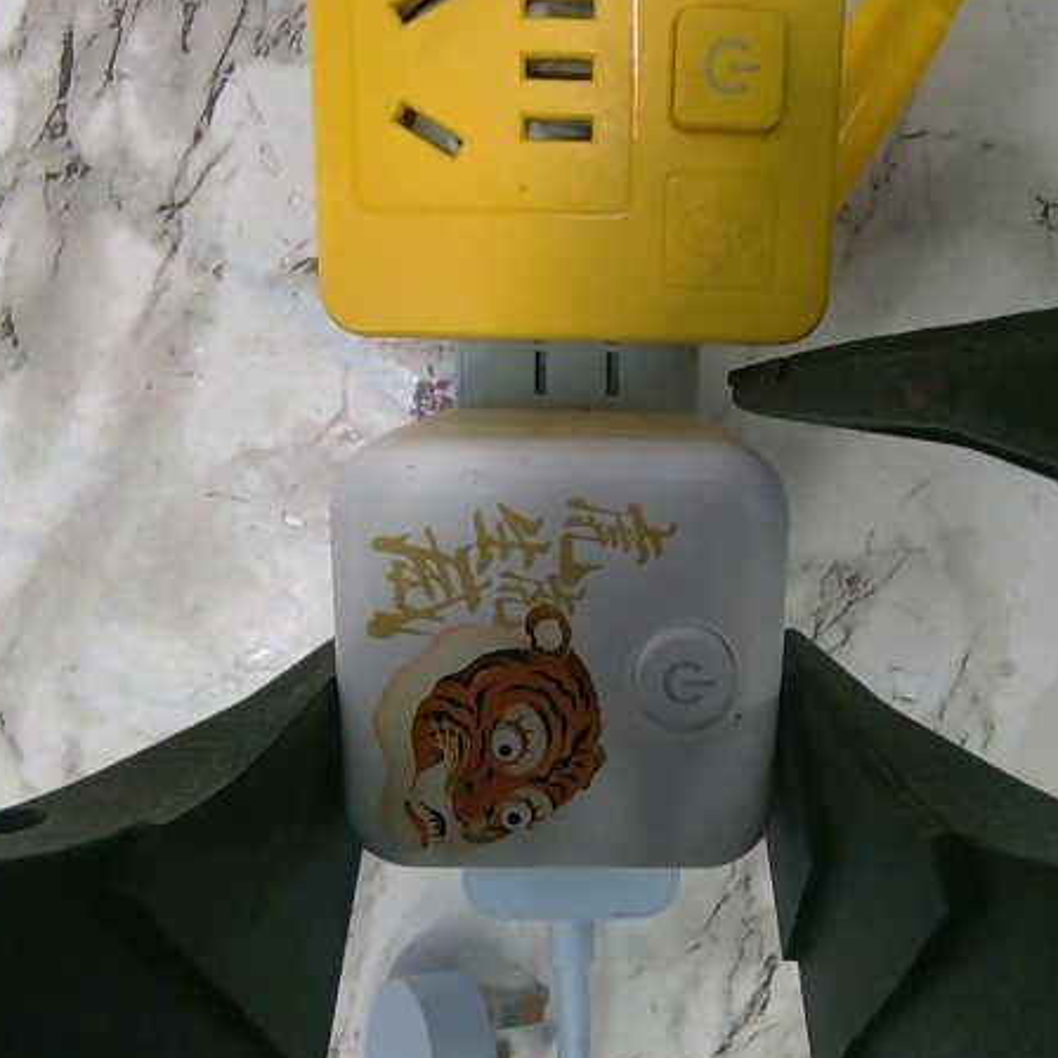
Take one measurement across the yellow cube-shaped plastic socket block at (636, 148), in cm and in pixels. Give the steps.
Physical span ≈ 5.8 cm
Endpoints: (317, 148), (834, 148)
Span in pixels = 834 − 317 = 517 px
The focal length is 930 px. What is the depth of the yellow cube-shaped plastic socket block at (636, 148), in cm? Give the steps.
Depth = focal length × physical span / span in pixels = 930 × 5.8 / 517 = 10.4 cm
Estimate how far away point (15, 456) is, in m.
0.190
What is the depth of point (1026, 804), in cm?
8.0
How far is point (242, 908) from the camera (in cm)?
9.1
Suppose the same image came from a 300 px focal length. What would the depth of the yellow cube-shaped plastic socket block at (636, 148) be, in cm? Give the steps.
Depth = focal length × physical span / span in pixels = 300 × 5.8 / 517 = 3.4 cm
